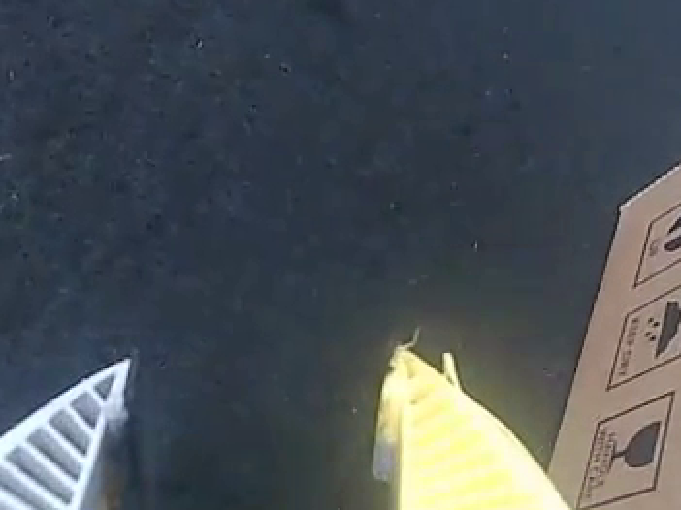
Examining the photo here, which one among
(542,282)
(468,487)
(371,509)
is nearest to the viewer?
(468,487)

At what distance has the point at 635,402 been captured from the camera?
185mm

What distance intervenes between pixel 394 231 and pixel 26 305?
0.089m

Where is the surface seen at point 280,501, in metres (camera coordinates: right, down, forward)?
(-0.012, 0.048, 0.173)

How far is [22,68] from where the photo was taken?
0.187 m

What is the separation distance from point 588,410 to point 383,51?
0.342ft

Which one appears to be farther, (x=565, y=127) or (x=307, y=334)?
(x=565, y=127)

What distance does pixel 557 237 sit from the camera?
237 mm

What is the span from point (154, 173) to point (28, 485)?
0.102 meters

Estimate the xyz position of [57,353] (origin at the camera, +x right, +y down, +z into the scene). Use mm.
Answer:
(-54, 19, 165)

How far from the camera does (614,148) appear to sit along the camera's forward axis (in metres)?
0.260

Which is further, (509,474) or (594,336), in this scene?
(594,336)

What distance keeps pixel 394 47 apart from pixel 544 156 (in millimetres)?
50

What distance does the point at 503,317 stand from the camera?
0.218m

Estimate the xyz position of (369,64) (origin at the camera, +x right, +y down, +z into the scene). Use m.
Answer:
(0.007, -0.049, 0.233)

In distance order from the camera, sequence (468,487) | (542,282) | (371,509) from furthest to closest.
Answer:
1. (542,282)
2. (371,509)
3. (468,487)

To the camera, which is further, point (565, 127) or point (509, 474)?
point (565, 127)

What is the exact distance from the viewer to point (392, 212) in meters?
0.216

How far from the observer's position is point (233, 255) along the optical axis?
0.192 meters

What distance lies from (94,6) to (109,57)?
14mm

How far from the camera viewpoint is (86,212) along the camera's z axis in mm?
180

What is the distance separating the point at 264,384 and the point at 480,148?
0.309 feet

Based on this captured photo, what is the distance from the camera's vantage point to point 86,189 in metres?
0.182
